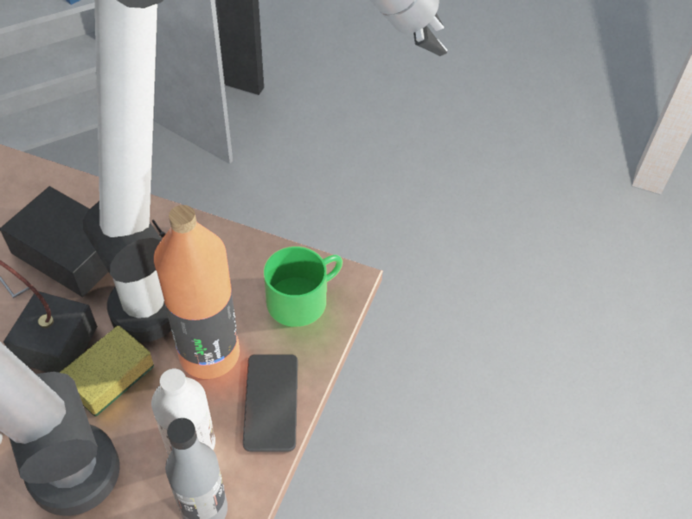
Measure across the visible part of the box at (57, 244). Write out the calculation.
Physical span ~ 11.9 cm
Endpoints: (41, 271), (82, 204)
Span in the image = sqrt((82 - 41)**2 + (271 - 204)**2) = 79 px
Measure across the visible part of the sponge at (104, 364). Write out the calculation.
Physical span ~ 7.7 cm
Endpoints: (91, 348), (125, 390)
Span in the image = sqrt((125 - 91)**2 + (390 - 348)**2) = 54 px
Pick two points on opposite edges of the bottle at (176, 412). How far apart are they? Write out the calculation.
Physical span ~ 6.4 cm
Endpoints: (155, 417), (207, 406)
Span in the image = sqrt((207 - 155)**2 + (417 - 406)**2) = 53 px
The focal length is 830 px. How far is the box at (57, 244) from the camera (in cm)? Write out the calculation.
Depth = focal length * physical span / span in the image = 830 * 11.9 / 79 = 125.0 cm
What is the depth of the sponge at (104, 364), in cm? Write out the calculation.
Depth = focal length * physical span / span in the image = 830 * 7.7 / 54 = 118.4 cm
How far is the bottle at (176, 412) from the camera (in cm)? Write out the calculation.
Depth = focal length * physical span / span in the image = 830 * 6.4 / 53 = 100.2 cm
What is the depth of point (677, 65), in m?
2.83
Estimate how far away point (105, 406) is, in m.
1.14
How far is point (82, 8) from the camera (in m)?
2.24
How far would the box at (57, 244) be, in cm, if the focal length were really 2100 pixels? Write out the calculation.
Depth = focal length * physical span / span in the image = 2100 * 11.9 / 79 = 316.3 cm
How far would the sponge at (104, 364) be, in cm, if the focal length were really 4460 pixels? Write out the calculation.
Depth = focal length * physical span / span in the image = 4460 * 7.7 / 54 = 636.0 cm
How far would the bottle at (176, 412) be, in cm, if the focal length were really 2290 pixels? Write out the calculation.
Depth = focal length * physical span / span in the image = 2290 * 6.4 / 53 = 276.5 cm
